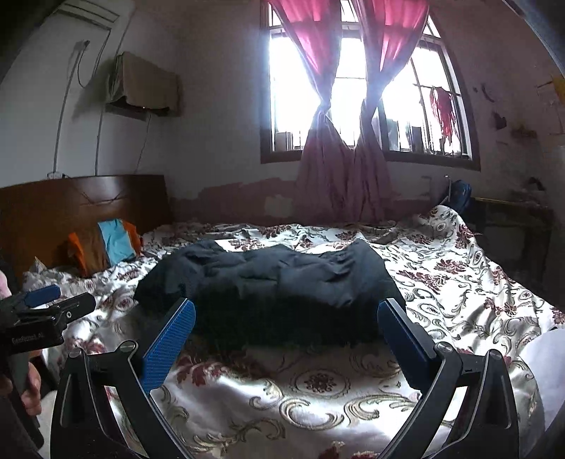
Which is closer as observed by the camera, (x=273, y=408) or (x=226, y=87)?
(x=273, y=408)

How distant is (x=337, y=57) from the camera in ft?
3.683

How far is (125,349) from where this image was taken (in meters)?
0.060

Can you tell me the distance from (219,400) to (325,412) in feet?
0.449

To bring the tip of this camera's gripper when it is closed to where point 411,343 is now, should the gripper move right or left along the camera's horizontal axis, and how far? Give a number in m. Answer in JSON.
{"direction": "right", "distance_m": 0.051}

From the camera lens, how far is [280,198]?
1.526 m

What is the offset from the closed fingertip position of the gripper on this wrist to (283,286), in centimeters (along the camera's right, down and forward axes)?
(-0.2, 4.2, 23.0)

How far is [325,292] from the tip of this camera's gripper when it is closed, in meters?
0.225

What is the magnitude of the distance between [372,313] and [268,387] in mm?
187

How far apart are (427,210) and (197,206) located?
5.817 ft

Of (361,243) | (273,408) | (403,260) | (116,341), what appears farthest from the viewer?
(403,260)

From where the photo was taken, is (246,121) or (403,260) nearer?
(403,260)

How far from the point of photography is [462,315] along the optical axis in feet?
1.180

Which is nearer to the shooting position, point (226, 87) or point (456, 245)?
point (456, 245)

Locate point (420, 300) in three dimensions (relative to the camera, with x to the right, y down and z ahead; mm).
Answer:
(307, 137, 409)

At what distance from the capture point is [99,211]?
97.0 centimetres

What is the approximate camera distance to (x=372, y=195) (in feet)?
4.297

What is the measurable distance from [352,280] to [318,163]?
1.159 m

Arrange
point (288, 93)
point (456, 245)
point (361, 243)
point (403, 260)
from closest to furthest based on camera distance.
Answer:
point (361, 243), point (403, 260), point (456, 245), point (288, 93)

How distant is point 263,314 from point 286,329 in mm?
44

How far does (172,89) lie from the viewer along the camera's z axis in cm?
138.6

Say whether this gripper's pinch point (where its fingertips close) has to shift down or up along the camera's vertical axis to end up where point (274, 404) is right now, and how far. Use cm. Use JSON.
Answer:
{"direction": "down", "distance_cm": 16.1}

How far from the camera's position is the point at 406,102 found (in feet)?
3.979

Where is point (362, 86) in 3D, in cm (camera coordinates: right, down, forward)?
(57.6, -112.1, 123.2)

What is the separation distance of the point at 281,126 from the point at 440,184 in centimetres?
125.4

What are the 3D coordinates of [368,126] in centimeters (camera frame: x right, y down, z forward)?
(57.8, -77.0, 126.7)

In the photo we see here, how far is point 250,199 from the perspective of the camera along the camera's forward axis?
1577 mm
